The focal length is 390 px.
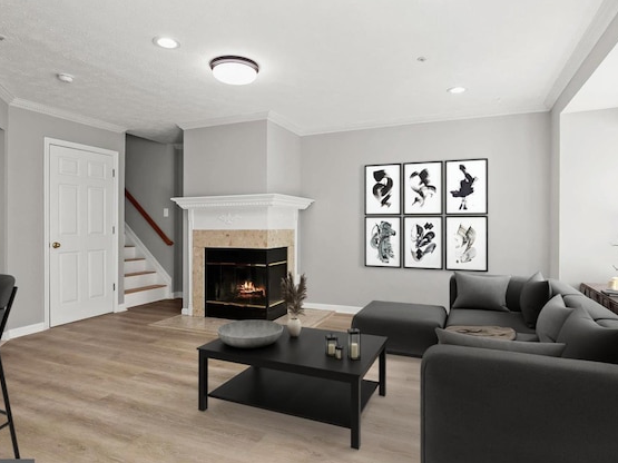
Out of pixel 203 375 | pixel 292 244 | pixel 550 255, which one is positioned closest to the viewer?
pixel 203 375

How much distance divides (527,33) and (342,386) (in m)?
2.82

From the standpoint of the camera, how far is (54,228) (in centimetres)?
466

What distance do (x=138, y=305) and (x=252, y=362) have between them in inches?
163

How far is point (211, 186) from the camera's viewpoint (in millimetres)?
5214

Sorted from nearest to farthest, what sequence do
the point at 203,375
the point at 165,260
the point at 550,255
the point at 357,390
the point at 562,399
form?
the point at 562,399 < the point at 357,390 < the point at 203,375 < the point at 550,255 < the point at 165,260

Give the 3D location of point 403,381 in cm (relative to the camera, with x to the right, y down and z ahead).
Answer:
(73, 115, 309)

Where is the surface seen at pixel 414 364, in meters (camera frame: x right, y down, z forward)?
(0.91, 1.14, 3.45)

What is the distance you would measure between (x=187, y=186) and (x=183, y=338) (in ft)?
6.96

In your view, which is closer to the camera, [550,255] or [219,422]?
[219,422]

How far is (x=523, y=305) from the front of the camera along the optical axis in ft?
11.1

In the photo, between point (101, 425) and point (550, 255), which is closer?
point (101, 425)

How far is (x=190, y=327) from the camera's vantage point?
460 cm

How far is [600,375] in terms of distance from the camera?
1450 millimetres

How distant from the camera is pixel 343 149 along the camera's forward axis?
5.48m

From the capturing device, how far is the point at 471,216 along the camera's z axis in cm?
487

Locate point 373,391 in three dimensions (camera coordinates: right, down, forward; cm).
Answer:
(42, 104, 262)

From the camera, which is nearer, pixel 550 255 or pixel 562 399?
pixel 562 399

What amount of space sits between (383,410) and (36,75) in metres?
4.07

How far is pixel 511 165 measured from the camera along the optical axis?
185 inches

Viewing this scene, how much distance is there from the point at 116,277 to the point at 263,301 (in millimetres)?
2157

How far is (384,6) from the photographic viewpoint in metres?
2.44

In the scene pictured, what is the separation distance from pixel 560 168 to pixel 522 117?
2.88 ft
